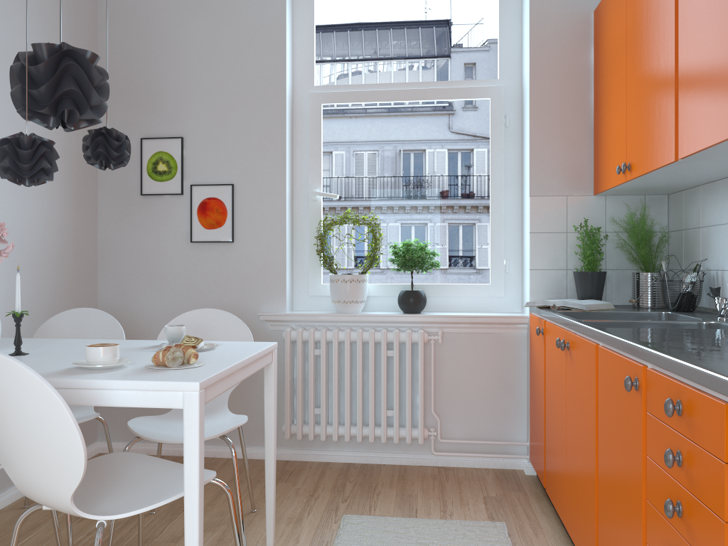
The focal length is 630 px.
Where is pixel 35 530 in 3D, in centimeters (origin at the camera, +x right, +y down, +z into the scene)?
(-124, 106, 253)

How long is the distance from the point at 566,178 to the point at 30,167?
8.02 feet

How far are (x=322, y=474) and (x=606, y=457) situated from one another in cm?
169

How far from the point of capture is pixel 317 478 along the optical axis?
3.13m

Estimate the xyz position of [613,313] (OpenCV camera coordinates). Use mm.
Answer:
(1151, 202, 2699)

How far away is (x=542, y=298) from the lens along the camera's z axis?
320 cm

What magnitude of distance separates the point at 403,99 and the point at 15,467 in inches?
106

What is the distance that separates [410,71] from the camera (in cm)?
357

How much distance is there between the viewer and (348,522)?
8.45 feet

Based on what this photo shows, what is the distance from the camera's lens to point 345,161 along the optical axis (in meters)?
3.58

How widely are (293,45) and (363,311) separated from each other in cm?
159

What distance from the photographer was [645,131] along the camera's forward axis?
2416 mm

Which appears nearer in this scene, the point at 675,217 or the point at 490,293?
the point at 675,217

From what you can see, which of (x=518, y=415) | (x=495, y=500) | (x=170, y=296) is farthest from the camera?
(x=170, y=296)

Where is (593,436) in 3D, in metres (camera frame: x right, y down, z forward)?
(0.78, 0.54, 1.98)

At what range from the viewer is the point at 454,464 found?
332 centimetres

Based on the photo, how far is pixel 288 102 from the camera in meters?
3.52

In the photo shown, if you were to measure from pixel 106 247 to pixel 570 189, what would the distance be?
255 centimetres

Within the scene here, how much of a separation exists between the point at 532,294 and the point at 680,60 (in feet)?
4.59

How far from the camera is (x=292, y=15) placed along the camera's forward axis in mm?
3614

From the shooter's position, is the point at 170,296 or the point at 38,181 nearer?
the point at 38,181

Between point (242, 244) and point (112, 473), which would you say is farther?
point (242, 244)

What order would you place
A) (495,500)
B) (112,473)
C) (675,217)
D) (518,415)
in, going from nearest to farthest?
(112,473) < (495,500) < (675,217) < (518,415)
